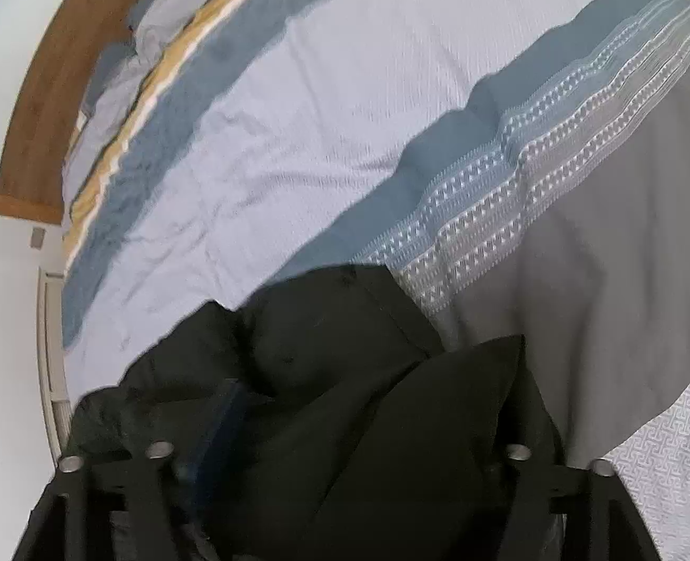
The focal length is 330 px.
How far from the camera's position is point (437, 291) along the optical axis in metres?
0.197

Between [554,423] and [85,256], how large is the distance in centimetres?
112.0

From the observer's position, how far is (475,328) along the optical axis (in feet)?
0.591

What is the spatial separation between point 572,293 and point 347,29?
334 millimetres

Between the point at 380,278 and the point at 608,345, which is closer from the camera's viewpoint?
the point at 608,345

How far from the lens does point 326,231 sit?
0.256 meters

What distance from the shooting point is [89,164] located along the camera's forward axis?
33.20 inches

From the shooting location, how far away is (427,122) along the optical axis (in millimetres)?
215

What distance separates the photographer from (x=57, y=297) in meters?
1.427

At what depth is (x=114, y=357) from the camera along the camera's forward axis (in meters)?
0.515

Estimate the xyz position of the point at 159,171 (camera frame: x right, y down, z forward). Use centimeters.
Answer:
(-32.5, -19.9, 48.9)

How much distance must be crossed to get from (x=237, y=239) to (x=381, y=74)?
21.5 cm

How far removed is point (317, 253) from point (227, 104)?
0.961ft

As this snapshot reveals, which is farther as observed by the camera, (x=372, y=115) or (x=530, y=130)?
(x=372, y=115)

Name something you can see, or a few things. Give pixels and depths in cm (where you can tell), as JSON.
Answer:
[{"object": "bed", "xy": [383, 99], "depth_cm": 24.1}, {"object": "jacket", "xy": [383, 468]}, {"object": "wooden headboard", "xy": [46, 114]}]

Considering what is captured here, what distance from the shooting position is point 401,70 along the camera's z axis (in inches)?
9.25

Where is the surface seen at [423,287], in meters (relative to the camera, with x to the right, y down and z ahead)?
(0.050, 0.004, 0.203)
